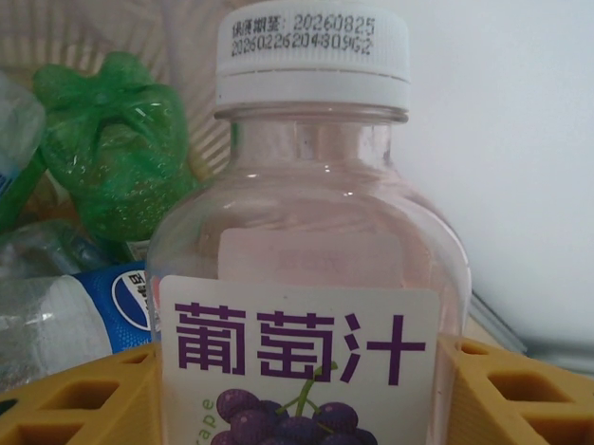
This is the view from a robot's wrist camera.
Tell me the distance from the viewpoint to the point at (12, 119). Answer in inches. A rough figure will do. 4 inches
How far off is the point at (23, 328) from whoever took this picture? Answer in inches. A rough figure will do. 5 inches
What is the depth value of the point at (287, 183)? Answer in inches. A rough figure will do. 3 inches
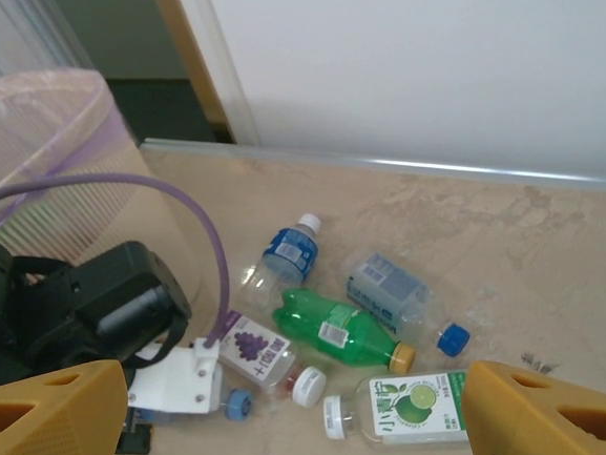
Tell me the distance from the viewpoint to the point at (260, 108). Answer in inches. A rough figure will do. 32 inches
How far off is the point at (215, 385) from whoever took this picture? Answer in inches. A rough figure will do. 14 inches
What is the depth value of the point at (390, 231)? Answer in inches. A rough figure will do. 23 inches
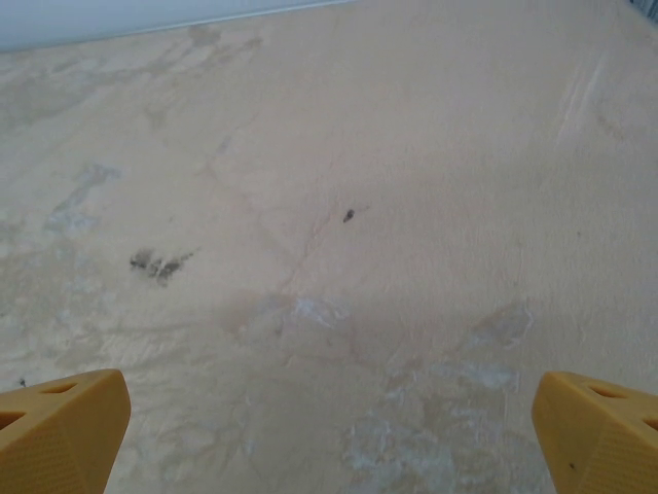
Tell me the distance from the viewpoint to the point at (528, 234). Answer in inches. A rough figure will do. 7 inches
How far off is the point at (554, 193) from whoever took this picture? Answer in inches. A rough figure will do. 8 inches
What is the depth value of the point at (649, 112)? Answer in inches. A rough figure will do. 9 inches
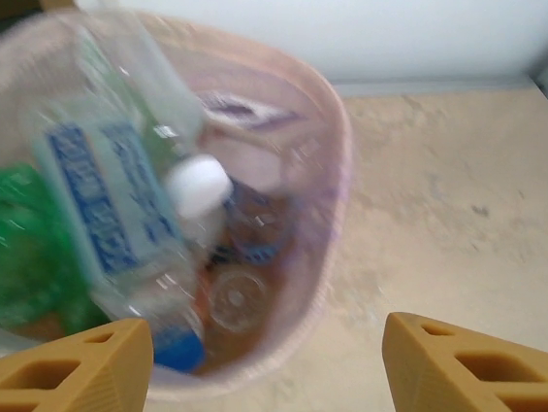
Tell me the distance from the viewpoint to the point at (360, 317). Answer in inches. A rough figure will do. 20 inches
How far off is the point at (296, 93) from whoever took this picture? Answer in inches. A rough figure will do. 12 inches
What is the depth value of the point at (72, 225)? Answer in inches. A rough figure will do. 7 inches
